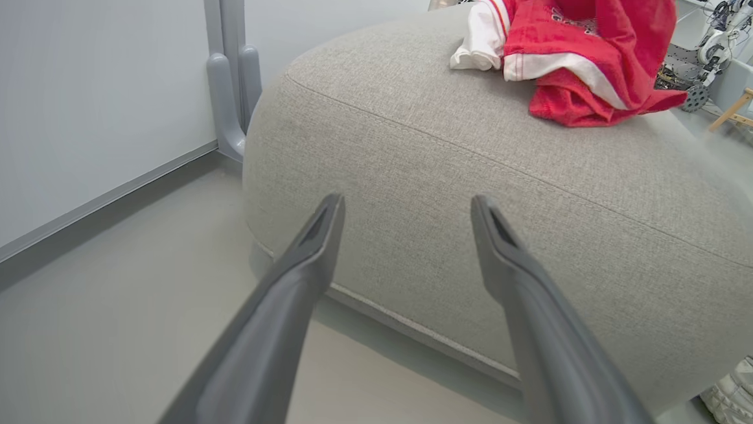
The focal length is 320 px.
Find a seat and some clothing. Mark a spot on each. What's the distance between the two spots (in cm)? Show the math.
Seat: pixel (501, 178), depth ≈ 25.8 cm
Clothing: pixel (586, 42), depth ≈ 27.2 cm
Offset across the image ≈ 14.4 cm
Depth offset = 27.2 - 25.8 = 1.4 cm
Distance = √(offset across the image² + depth offset²) = √(14.4² + 1.4²) = 14.5 cm
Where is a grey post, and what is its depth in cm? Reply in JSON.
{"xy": [226, 94], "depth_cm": 53.8}
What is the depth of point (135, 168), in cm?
45.7
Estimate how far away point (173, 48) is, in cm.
43.4
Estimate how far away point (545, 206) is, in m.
0.253
